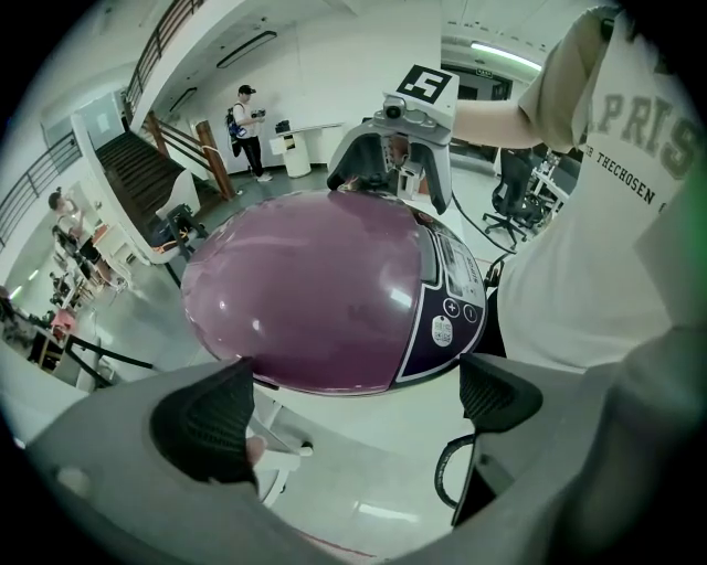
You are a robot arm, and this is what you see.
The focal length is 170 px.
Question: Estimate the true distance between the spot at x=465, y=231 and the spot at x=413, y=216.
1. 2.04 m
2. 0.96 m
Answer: 1

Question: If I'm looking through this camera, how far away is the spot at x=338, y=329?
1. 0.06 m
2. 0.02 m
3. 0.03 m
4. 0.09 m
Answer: 4

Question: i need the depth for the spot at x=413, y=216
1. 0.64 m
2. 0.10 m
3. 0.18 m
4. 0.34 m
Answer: 3

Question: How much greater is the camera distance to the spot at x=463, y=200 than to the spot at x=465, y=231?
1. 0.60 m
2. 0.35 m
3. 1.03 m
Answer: 2

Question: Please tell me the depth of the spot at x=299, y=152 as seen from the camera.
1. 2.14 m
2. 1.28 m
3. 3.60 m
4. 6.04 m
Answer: 1

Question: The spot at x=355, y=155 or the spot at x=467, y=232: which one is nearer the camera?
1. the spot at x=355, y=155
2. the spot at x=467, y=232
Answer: 1

